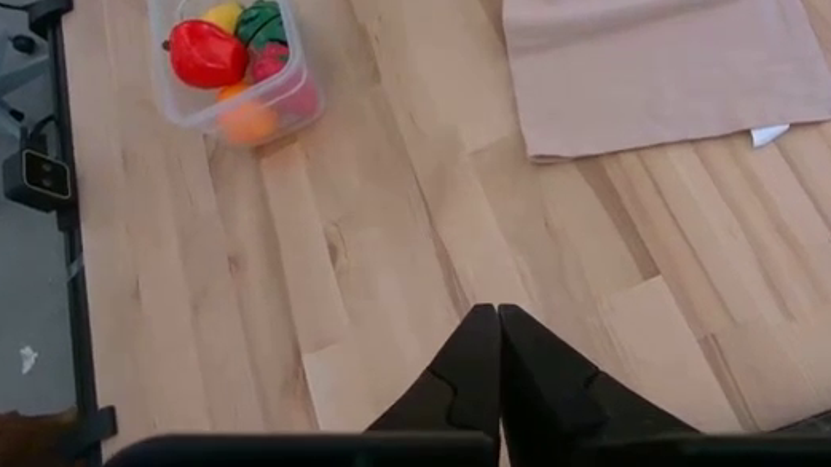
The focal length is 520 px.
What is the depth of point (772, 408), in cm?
33.4
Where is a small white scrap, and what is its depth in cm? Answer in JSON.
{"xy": [764, 136], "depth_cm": 37.7}
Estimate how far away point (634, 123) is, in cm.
40.2
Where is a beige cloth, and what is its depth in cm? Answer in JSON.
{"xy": [665, 54], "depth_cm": 41.0}
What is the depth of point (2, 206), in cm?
175.5
